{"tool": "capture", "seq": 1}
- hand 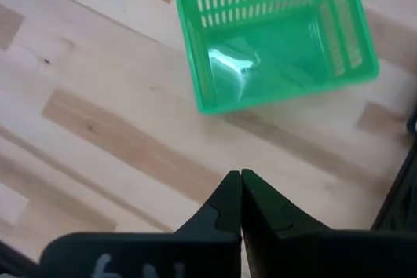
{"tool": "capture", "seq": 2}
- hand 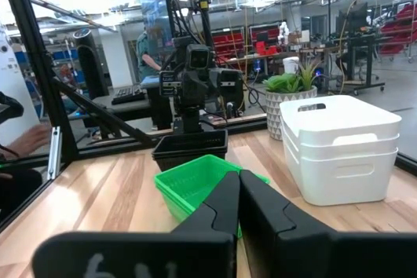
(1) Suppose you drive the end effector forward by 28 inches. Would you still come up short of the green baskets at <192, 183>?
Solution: No.
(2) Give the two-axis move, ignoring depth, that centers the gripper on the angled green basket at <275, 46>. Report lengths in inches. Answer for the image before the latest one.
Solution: Approximately 2.1 inches right and 2.0 inches up.
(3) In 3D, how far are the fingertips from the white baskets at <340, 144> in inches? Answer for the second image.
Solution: About 11.6 inches from the white baskets at <340, 144>.
